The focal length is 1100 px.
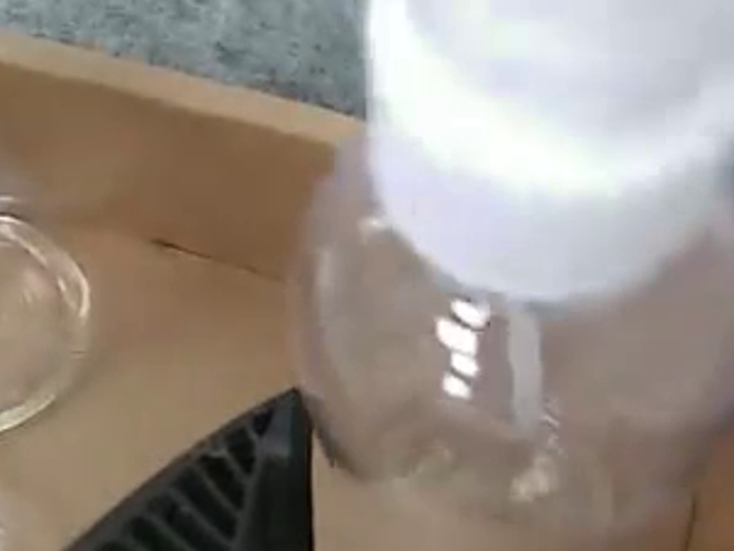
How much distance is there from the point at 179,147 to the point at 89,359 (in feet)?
0.174

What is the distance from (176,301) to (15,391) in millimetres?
36

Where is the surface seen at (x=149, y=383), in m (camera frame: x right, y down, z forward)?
(-0.044, 0.022, 0.225)

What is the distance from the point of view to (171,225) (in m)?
0.229

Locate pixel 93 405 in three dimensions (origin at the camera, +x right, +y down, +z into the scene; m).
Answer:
(-0.054, 0.026, 0.224)

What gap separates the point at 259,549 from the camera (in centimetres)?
11.7

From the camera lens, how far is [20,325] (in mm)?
230

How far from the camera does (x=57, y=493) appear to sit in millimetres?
217

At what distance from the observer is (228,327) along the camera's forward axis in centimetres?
23.0

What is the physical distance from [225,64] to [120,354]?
0.075m

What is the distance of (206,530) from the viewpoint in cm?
10.9

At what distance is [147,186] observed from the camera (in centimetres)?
21.8

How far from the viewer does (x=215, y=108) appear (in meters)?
0.189

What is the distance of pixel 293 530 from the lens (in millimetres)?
126

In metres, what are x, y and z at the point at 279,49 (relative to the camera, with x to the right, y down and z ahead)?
(-0.021, -0.053, 0.261)
